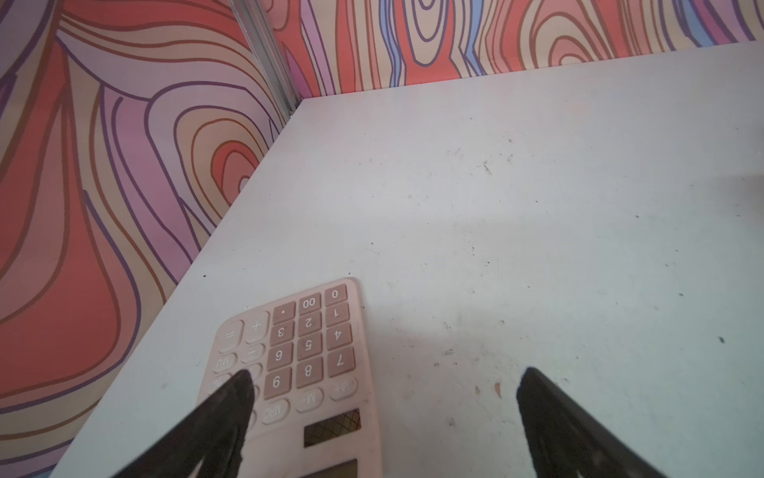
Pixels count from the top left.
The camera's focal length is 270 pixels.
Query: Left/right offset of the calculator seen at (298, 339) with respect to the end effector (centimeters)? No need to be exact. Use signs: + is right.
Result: -6
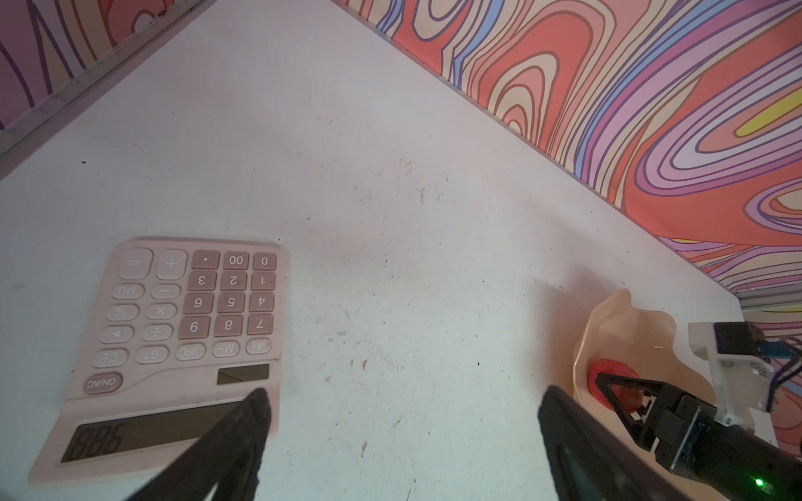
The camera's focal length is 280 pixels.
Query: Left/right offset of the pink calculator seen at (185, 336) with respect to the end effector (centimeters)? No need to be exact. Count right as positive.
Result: -15
